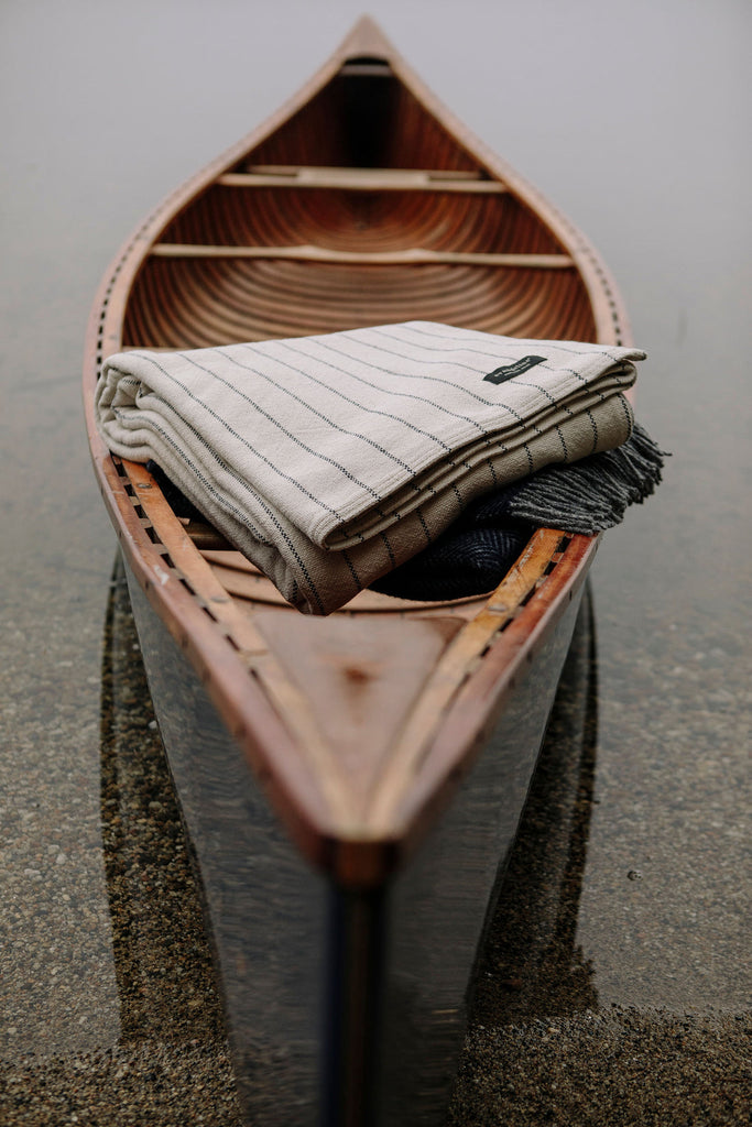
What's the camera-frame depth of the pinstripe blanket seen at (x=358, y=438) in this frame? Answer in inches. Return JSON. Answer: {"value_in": 68}
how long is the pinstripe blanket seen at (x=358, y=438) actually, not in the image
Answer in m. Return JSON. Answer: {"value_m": 0.58}
